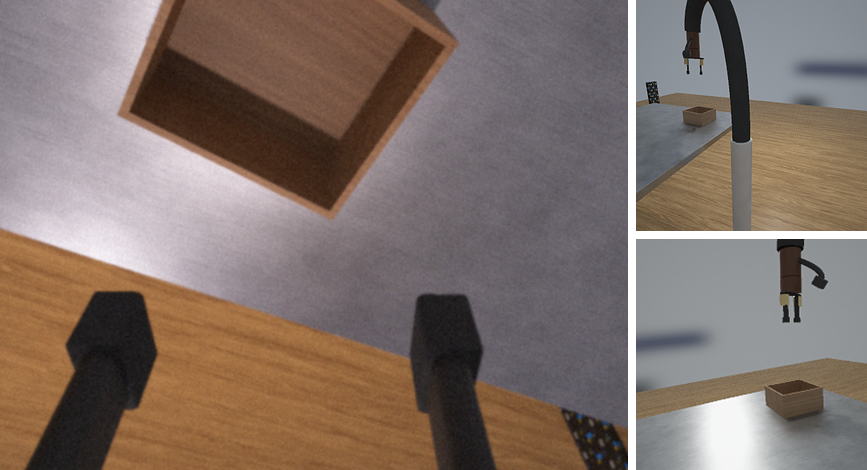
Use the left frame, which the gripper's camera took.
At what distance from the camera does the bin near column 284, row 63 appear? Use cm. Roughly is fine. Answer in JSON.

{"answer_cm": 34}

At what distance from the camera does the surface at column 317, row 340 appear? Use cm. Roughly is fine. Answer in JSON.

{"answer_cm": 178}

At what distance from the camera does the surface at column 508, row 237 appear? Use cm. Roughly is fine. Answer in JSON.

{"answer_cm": 42}

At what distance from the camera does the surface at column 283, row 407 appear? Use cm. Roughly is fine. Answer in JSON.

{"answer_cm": 197}

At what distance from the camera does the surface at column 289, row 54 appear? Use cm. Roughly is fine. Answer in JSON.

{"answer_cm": 33}

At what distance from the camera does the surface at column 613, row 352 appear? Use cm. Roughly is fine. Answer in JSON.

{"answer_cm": 49}

